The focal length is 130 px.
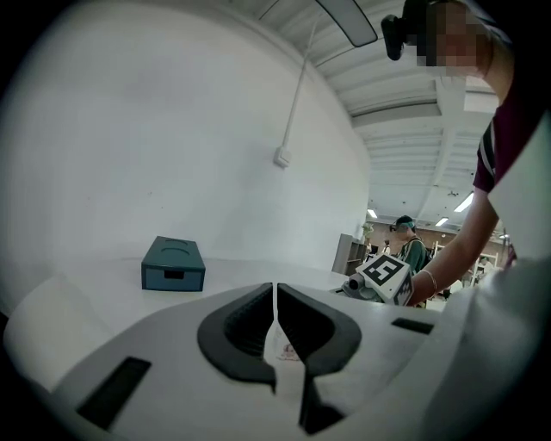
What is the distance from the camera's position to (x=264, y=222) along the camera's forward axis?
26.85 inches

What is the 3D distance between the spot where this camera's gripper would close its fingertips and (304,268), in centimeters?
70.4

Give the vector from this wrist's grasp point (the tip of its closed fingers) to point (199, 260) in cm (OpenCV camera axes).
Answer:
(-21.9, 5.7, 21.7)

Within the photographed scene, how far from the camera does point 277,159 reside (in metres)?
0.65

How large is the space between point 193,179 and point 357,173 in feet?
6.04

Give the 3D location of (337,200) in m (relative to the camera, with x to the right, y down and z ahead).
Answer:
(0.599, -0.203, 1.175)

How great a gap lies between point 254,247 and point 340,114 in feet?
5.42

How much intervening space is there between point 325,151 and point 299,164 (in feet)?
1.30

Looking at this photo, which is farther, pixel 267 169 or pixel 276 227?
pixel 276 227

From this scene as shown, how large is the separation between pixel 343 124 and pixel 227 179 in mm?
1479

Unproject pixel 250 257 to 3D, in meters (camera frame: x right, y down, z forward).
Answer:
(-0.127, 0.185, 0.652)

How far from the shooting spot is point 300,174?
807mm

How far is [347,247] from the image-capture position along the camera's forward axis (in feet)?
4.17

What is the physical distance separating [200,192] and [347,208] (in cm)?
143.8

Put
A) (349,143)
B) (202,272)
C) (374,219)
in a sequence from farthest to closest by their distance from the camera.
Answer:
(374,219) > (349,143) > (202,272)

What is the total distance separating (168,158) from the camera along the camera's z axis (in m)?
0.37

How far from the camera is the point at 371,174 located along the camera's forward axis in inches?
97.92

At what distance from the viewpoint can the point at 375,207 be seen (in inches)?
151.39

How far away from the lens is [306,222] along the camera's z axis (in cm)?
90.5

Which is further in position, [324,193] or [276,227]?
[324,193]

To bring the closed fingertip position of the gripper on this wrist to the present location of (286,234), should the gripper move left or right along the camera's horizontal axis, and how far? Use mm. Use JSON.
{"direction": "right", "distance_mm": 63}

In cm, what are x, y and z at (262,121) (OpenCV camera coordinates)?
(-6.6, -52.9, 58.5)

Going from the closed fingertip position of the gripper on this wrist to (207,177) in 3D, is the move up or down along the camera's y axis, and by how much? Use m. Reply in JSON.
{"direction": "up", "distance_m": 0.232}

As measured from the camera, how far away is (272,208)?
70.1 cm

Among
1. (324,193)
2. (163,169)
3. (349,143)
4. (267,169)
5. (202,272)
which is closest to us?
(202,272)

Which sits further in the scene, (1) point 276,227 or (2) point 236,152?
(1) point 276,227

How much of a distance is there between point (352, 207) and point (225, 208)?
1.51 meters
